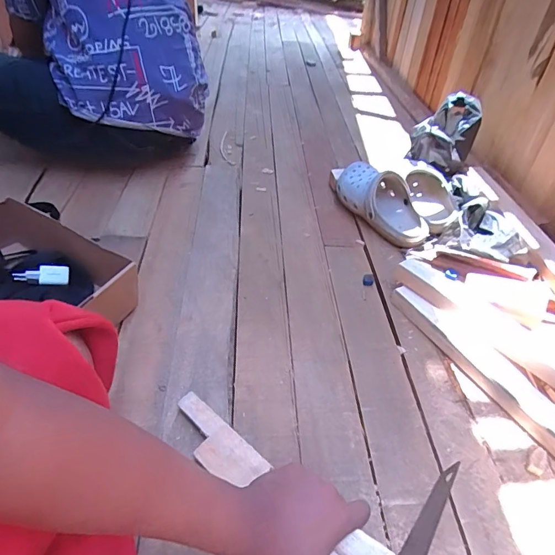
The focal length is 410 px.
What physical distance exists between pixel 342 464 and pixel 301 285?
0.330 meters

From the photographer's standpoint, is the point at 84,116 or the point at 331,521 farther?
the point at 84,116

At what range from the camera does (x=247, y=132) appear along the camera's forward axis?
4.176 ft

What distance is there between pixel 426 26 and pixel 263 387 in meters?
1.502

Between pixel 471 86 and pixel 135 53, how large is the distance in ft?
3.091

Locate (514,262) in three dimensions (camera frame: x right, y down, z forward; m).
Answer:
(0.450, -0.029, 0.773)

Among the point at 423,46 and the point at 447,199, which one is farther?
the point at 423,46

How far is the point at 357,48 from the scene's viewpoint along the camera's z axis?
2.062 m

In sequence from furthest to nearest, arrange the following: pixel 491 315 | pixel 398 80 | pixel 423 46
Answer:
pixel 398 80, pixel 423 46, pixel 491 315

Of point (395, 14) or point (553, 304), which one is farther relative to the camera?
point (395, 14)

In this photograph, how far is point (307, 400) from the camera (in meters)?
0.578

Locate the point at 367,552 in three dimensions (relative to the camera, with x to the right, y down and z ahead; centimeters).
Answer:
(8.5, 25.8, 38.2)

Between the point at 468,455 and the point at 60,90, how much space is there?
1.017 m

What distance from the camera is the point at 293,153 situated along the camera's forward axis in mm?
1192

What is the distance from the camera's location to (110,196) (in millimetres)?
939

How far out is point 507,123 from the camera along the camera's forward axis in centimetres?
102.7

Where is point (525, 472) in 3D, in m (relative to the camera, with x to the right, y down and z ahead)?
(0.313, 0.246, 0.514)

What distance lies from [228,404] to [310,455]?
127mm

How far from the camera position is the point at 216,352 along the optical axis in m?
0.617

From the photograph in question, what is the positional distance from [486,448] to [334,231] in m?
0.503

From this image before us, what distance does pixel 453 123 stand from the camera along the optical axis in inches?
39.75

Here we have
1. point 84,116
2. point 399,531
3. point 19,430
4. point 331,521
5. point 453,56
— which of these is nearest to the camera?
point 19,430

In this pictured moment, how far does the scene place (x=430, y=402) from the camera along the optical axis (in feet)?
1.915
